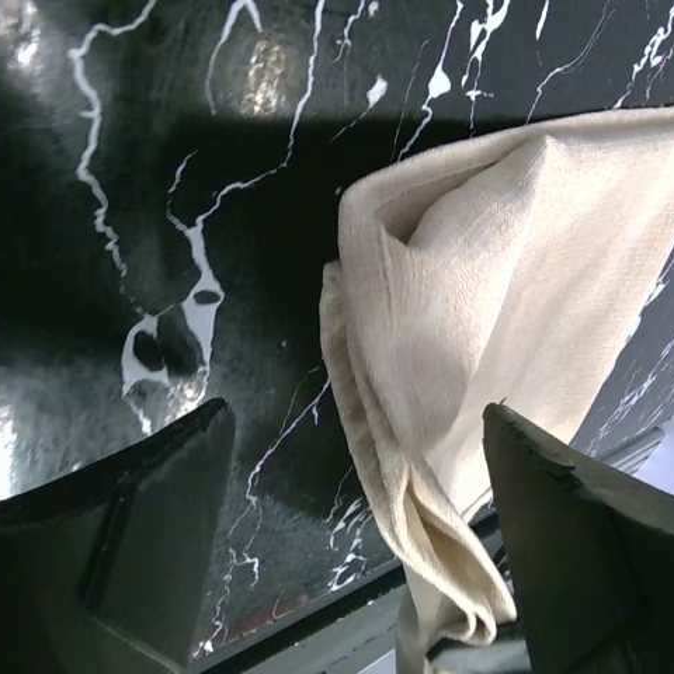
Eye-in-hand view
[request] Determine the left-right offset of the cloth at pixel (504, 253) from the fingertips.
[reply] 1.7 inches right.
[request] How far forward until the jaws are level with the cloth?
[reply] 1.9 inches.
